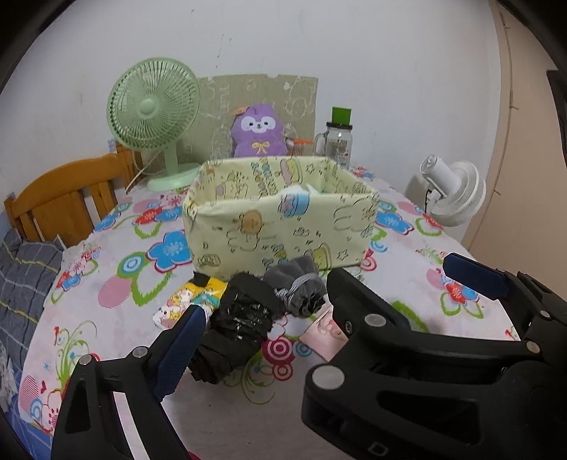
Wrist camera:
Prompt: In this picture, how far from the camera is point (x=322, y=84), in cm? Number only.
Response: 52.4

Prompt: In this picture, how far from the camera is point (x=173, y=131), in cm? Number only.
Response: 37.0

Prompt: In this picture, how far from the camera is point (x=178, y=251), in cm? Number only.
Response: 27.7

